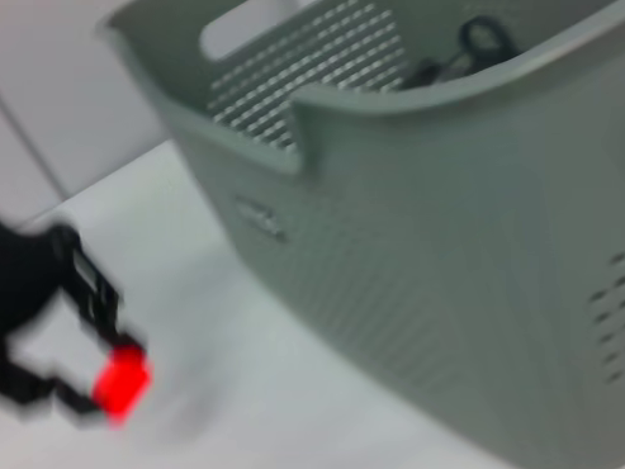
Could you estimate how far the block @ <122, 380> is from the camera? Approx. 15.0 in
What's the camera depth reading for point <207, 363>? Approx. 18.9 in
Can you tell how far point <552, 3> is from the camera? Approx. 18.9 in
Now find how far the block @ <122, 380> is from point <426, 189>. Approx. 8.5 in
